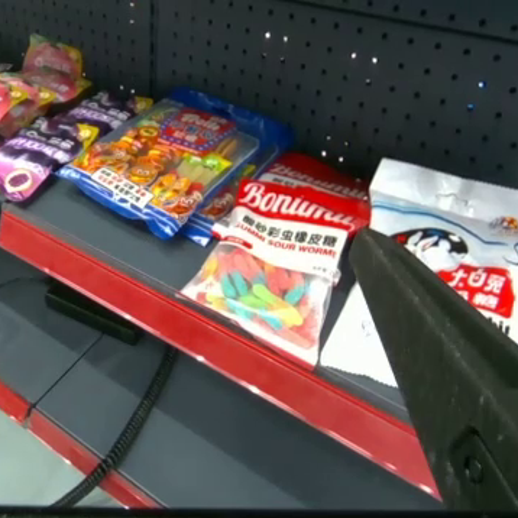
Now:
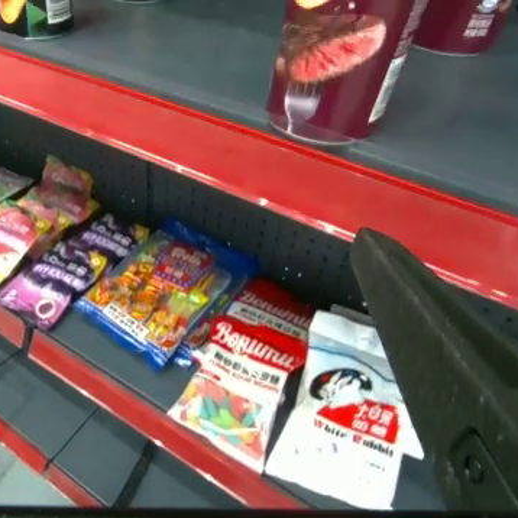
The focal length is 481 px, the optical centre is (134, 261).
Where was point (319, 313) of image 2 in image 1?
[382, 166]
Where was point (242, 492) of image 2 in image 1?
[285, 395]
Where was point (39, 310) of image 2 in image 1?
[10, 182]
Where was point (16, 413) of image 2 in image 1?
out of view
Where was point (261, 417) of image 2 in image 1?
[311, 293]
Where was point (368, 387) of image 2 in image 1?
[461, 249]
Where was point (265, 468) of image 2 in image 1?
[320, 358]
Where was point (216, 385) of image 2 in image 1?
[246, 255]
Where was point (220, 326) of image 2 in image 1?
[249, 188]
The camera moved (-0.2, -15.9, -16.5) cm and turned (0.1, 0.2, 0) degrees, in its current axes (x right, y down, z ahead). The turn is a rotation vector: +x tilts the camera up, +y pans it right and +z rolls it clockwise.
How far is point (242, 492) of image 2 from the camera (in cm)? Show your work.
In image 1: (285, 395)
Lens distortion: small
With the camera's turn undone = (285, 395) rotated by (-0.1, -0.2, 0) degrees = (283, 396)
Shift in y = 396 - 492 = -96 px
Pixels from centre = 396 - 261 = 135 px
Depth = (focal length · move down - pixels from centre · move ahead) / shift = (481 · (-15.9) - 135 · (-16.5)) / (-96) = (-7647.9 - (-2227.5)) / (-96) = -5420.4 / (-96) = 56.5 cm
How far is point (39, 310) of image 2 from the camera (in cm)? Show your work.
In image 1: (10, 182)
Lens distortion: small
With the camera's turn undone = (10, 182) rotated by (-0.1, -0.2, 0) degrees = (8, 183)
Shift in y = 183 - 310 = -127 px
Pixels from centre = 183 - 261 = -78 px
Depth = (focal length · move down - pixels from centre · move ahead) / shift = (481 · (-15.9) - (-78) · (-16.5)) / (-127) = (-7647.9 - 1287) / (-127) = -8934.9 / (-127) = 70.4 cm
